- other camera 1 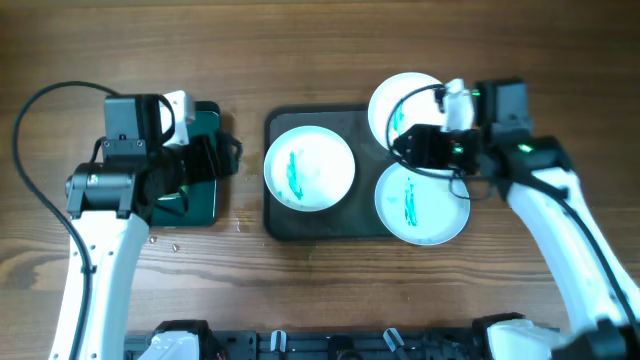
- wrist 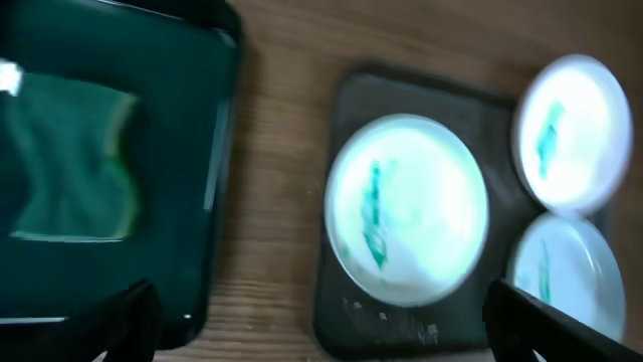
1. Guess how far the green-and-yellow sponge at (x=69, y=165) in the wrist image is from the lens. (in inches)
9.7 in.
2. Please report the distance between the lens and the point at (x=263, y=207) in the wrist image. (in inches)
11.7 in.
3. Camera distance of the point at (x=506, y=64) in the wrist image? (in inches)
15.9 in.
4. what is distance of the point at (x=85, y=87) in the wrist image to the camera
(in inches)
9.8 in.
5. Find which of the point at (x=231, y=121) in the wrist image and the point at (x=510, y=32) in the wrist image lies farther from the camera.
The point at (x=510, y=32) in the wrist image.
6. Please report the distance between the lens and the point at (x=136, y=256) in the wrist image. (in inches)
10.3 in.
